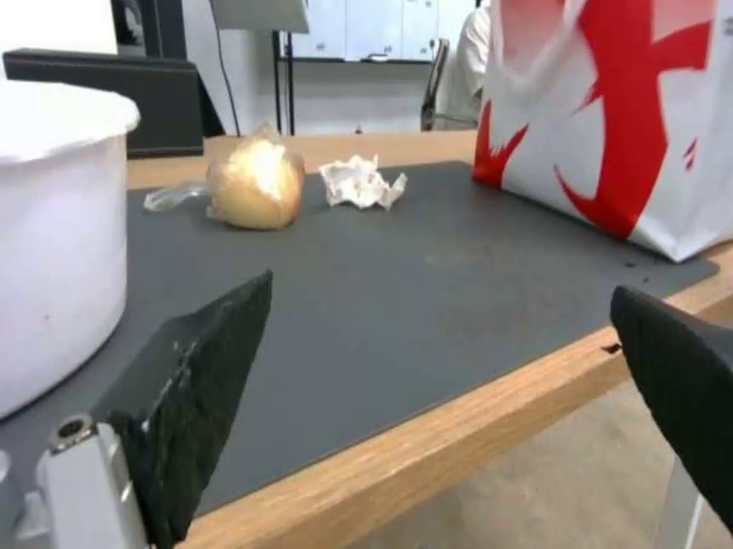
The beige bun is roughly 8 cm across.
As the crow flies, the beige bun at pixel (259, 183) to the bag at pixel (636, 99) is 34 cm.
